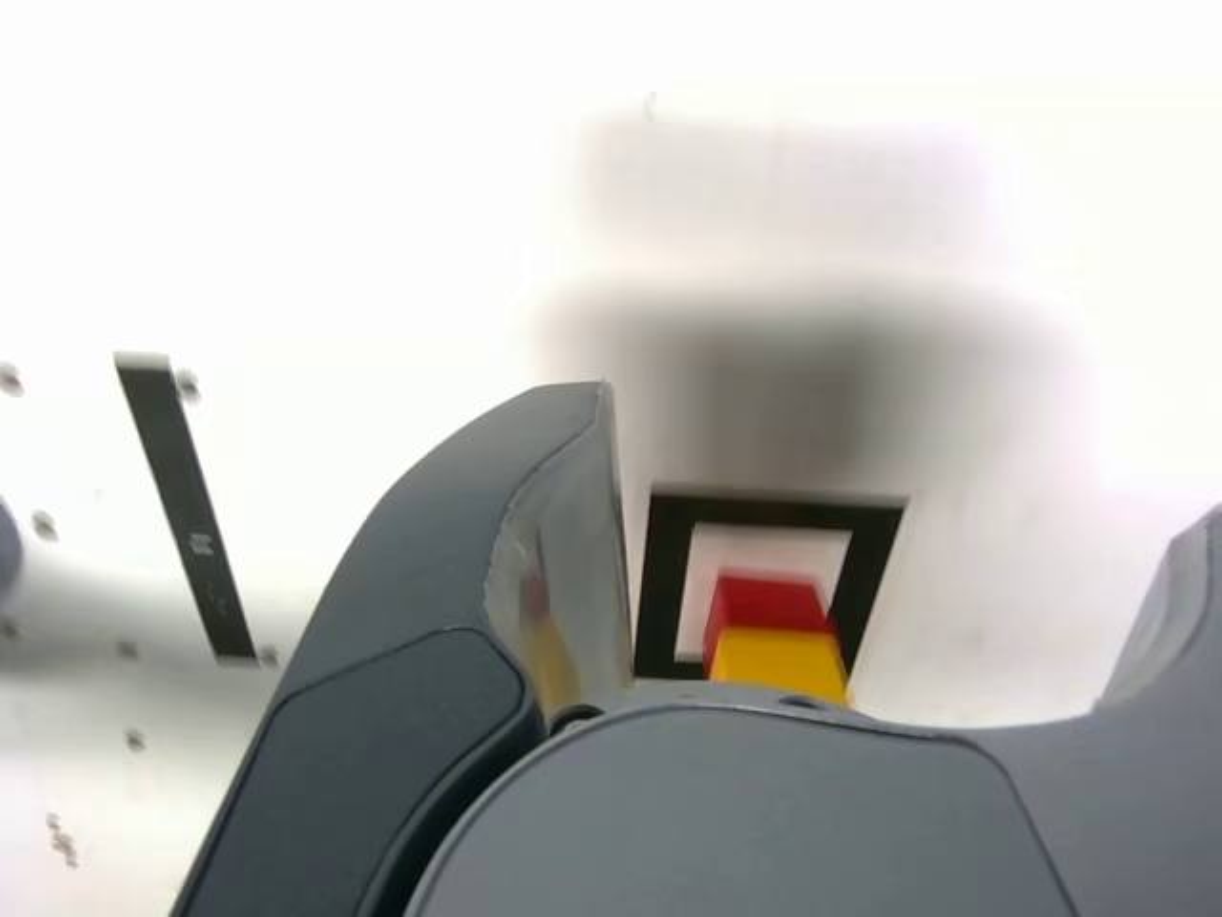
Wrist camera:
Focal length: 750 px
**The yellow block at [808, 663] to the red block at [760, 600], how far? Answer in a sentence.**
The distance of the yellow block at [808, 663] from the red block at [760, 600] is about 3.6 centimetres.

